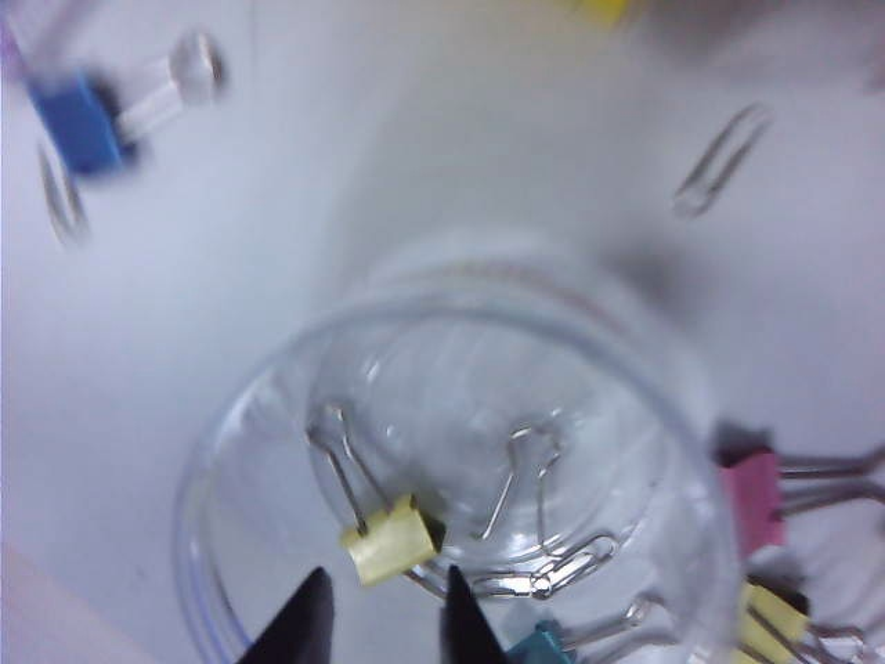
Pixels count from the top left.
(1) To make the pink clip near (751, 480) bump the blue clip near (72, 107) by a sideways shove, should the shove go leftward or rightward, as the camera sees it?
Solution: leftward
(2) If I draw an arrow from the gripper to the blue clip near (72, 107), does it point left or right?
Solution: left
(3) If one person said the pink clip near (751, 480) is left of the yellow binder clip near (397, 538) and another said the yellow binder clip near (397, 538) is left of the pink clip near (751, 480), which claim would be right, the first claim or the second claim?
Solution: the second claim
